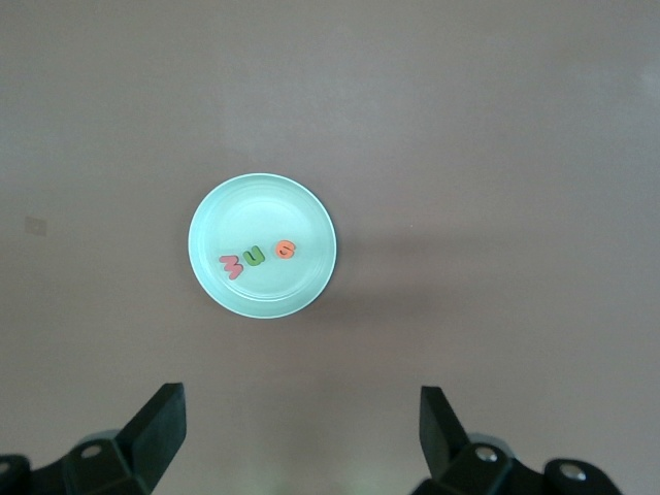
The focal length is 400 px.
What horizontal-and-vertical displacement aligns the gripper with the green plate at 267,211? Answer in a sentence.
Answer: In the wrist camera view, aligning the jaws with the green plate at 267,211 takes a move of 7.4cm left and 6.6cm up.
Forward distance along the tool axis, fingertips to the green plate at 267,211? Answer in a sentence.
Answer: The approach-axis offset between the TCP and the green plate at 267,211 is 39.4cm.
